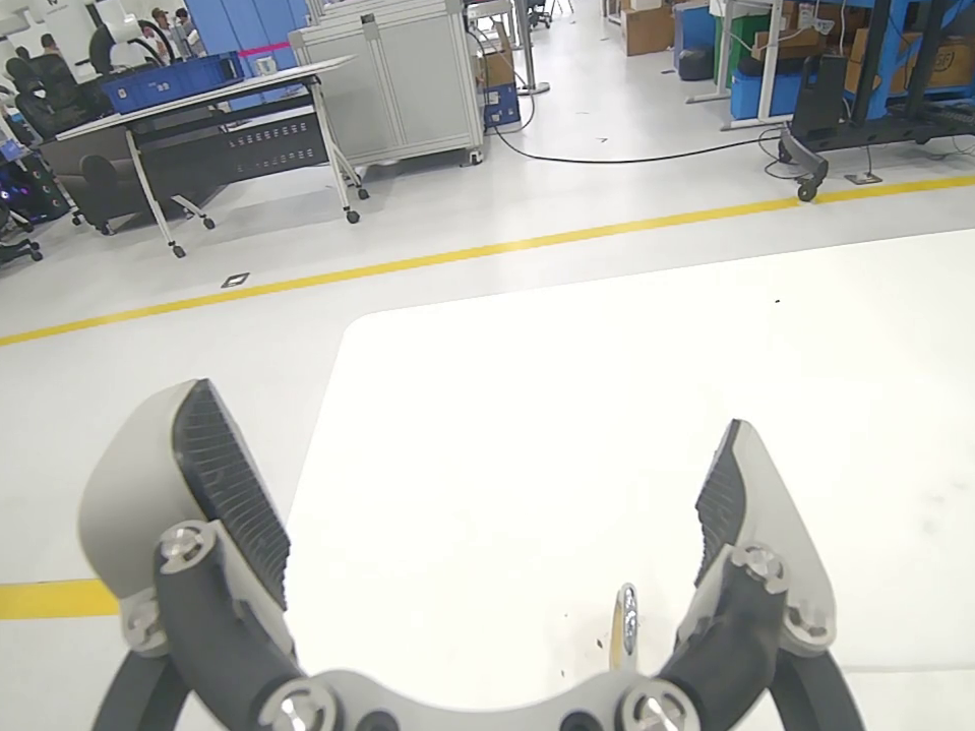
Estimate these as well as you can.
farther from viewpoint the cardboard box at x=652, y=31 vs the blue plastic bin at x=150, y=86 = the cardboard box
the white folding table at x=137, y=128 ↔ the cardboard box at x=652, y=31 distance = 437 cm
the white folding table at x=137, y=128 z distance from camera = 252 cm
